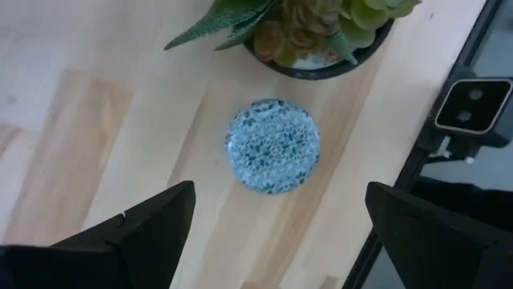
What is the distance between the patterned cup at x=273, y=144 and the plant at x=316, y=29, measured point to point? Reply in plain English.
The Euclidean distance from the patterned cup at x=273, y=144 to the plant at x=316, y=29 measures 70 millimetres.
In the real world, how wide is the patterned cup at x=273, y=144? Reply in plain English.
A grasp on the patterned cup at x=273, y=144 requires a jaw opening of about 60 millimetres.
Camera-to-patterned cup at x=273, y=144 range? Reply in plain English.
The z-distance from the camera to the patterned cup at x=273, y=144 is 162 millimetres.
